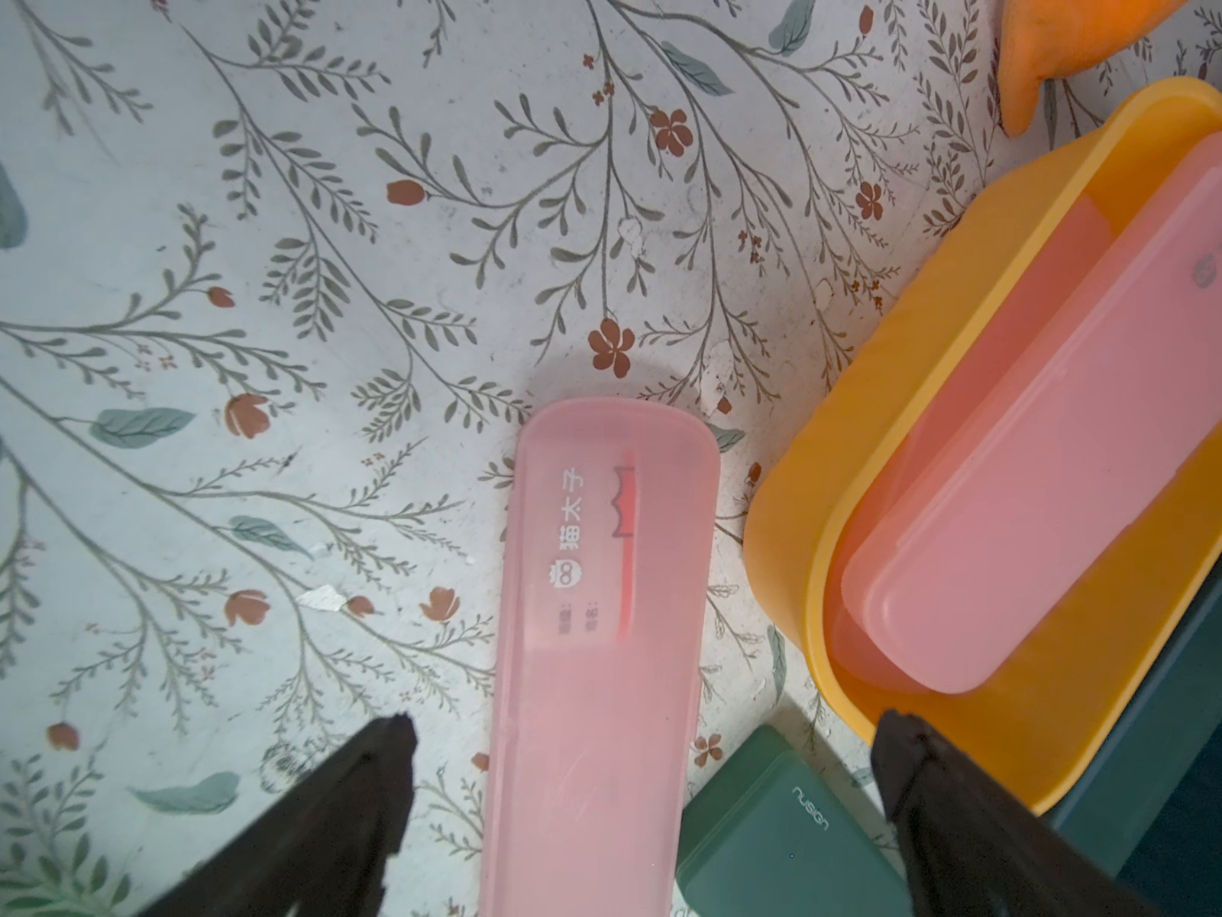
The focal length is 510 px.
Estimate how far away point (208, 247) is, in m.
0.147
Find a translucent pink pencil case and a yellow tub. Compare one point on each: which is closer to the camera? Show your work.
Translucent pink pencil case: at (611, 526), depth ≈ 17.5 cm
Yellow tub: at (1033, 724), depth ≈ 20.5 cm
Compare the depths: 17.5 < 20.5
Answer: translucent pink pencil case
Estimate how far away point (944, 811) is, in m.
0.078
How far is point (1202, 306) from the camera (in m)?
0.173
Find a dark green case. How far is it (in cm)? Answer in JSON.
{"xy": [779, 854], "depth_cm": 20.4}
